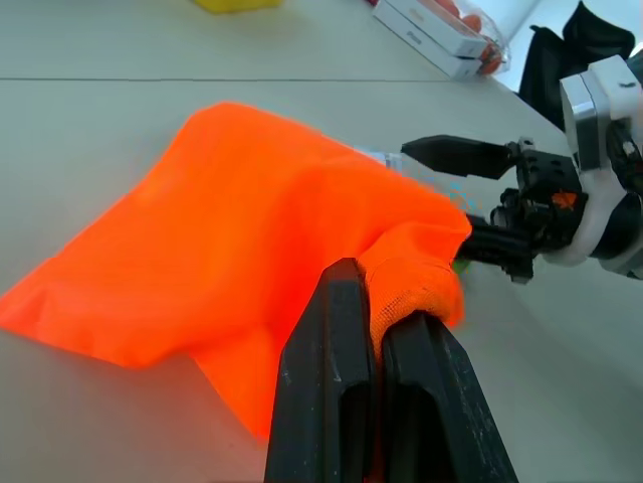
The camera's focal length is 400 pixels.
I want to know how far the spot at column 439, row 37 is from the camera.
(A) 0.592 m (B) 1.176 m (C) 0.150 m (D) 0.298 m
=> A
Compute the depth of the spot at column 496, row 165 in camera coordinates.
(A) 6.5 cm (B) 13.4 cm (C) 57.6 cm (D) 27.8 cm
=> D
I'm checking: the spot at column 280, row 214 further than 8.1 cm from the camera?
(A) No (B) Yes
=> B
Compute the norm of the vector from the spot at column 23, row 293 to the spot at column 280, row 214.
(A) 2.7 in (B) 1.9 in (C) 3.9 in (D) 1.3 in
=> C
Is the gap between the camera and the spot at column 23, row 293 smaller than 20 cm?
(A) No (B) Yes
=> B
